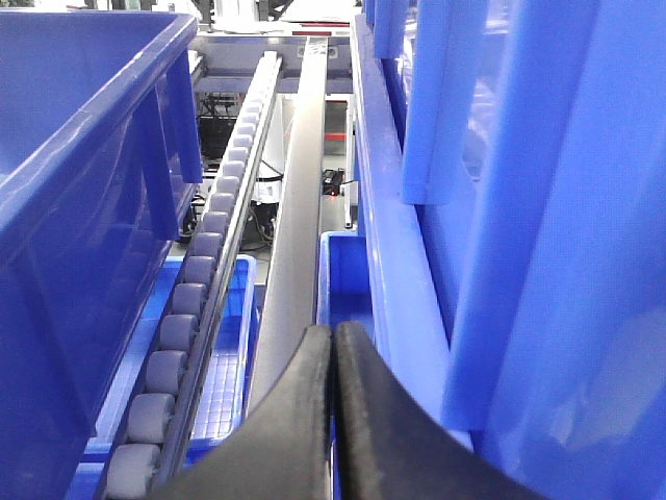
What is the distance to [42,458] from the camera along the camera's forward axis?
26.0 centimetres

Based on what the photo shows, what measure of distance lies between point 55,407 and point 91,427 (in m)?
0.05

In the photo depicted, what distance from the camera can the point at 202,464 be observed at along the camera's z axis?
0.07 meters

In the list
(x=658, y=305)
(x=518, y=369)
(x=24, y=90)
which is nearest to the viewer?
(x=658, y=305)

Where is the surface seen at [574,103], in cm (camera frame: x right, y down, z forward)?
(5.4, -2.9, 11.6)

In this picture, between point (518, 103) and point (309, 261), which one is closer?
point (518, 103)

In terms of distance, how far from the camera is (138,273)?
36.9 cm

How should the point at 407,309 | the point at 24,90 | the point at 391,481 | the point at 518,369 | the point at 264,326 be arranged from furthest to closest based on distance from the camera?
the point at 24,90 > the point at 264,326 > the point at 407,309 > the point at 518,369 > the point at 391,481

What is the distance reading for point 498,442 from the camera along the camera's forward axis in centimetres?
16.9

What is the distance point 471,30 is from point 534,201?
104 millimetres

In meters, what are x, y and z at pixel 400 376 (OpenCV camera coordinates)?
(0.020, 0.043, 0.153)

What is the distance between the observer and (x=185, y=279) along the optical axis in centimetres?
44.7

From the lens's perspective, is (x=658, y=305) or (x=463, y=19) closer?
(x=658, y=305)

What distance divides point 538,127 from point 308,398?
0.268 ft

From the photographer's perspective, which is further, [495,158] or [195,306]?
[195,306]

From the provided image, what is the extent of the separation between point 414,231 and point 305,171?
0.36 m

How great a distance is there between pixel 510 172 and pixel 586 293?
1.31 inches

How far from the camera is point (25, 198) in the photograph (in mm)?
210

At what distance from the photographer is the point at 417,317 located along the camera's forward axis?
0.21m

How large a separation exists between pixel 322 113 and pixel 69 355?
0.54m

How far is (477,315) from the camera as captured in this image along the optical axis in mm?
153

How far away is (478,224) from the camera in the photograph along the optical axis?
0.14 meters

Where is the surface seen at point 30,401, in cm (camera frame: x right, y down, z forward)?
(-13.6, 7.7, 23.4)
